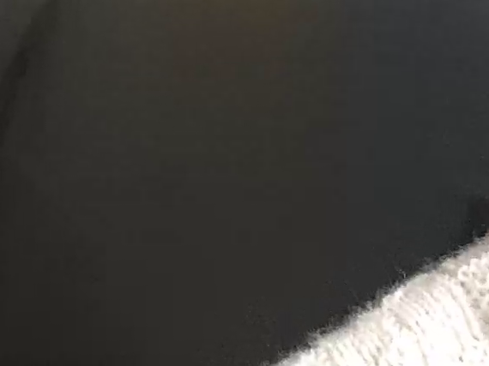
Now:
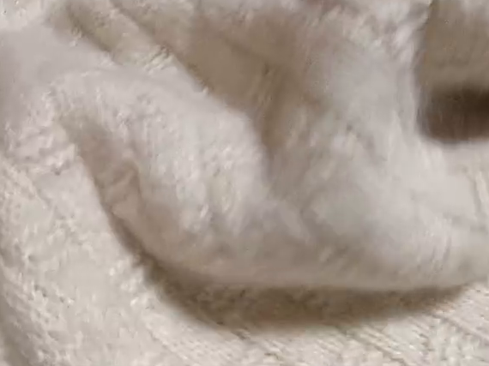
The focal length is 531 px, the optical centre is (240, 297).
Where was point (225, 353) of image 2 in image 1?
out of view
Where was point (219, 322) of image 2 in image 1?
out of view
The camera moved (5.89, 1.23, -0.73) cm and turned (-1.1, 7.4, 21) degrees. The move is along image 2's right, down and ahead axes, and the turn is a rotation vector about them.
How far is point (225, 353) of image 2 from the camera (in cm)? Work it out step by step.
In image 1: out of view, so can't triangulate
Estimated depth ≈ 11.9 cm
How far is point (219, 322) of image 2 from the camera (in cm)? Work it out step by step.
In image 1: out of view, so can't triangulate
Estimated depth ≈ 12.3 cm
